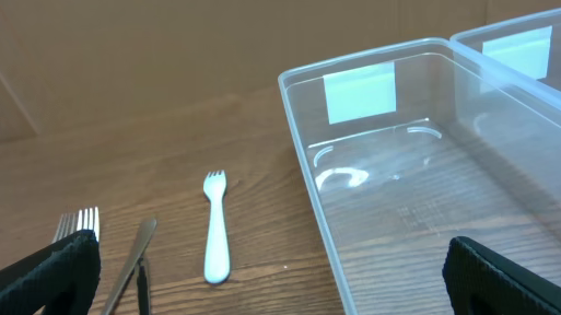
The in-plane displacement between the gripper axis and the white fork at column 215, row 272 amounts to 4.8cm to the left and 17.0cm down.
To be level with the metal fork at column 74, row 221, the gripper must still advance 23.6cm.
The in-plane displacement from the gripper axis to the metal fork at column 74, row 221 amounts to 22.4cm to the left and 20.2cm down.
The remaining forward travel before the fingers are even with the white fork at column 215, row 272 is 13.9cm.
